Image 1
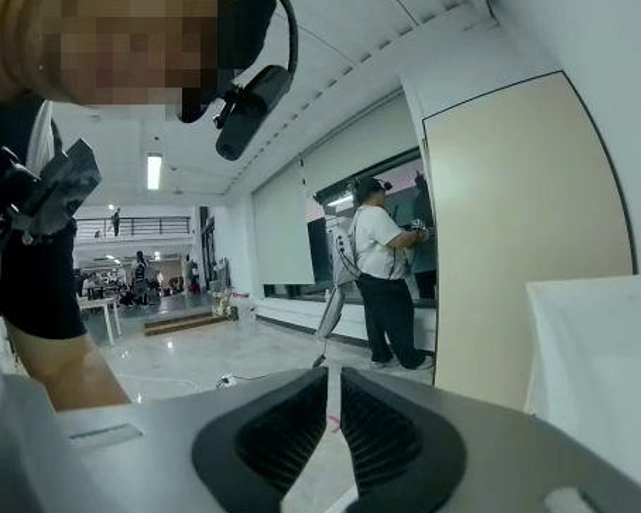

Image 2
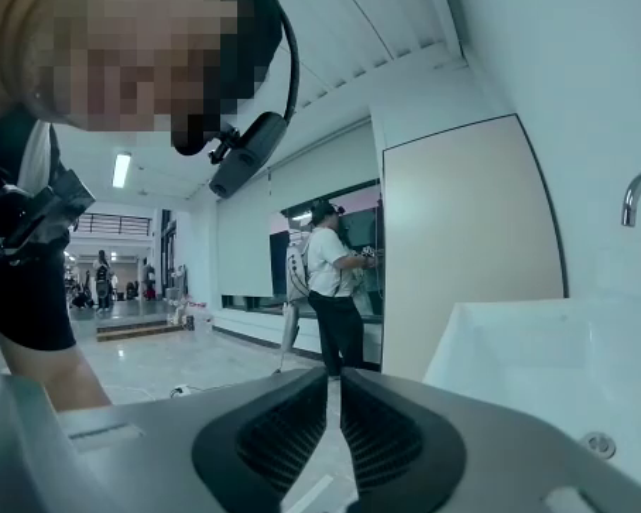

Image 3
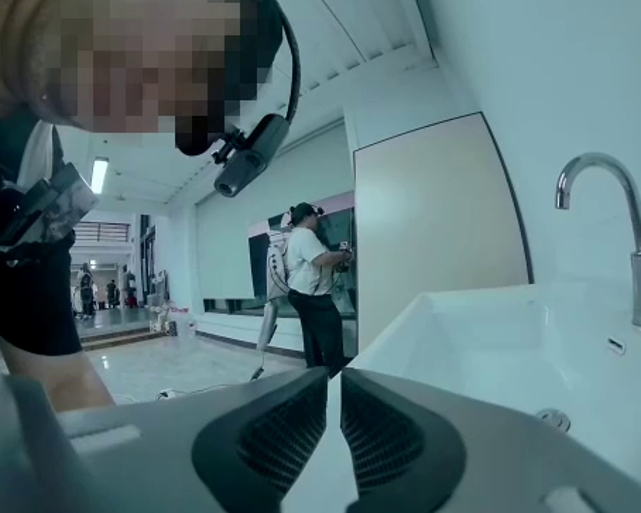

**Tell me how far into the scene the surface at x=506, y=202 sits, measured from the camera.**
0.84 meters

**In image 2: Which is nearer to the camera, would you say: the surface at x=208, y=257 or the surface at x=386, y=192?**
The surface at x=386, y=192

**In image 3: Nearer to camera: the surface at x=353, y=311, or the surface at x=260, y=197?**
The surface at x=353, y=311

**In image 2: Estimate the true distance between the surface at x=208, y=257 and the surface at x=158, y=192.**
1.98 meters

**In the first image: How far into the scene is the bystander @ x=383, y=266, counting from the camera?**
1.50 meters

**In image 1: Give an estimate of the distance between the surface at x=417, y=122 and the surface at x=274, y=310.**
3.37 meters

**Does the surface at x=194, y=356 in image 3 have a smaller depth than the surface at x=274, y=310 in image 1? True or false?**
True

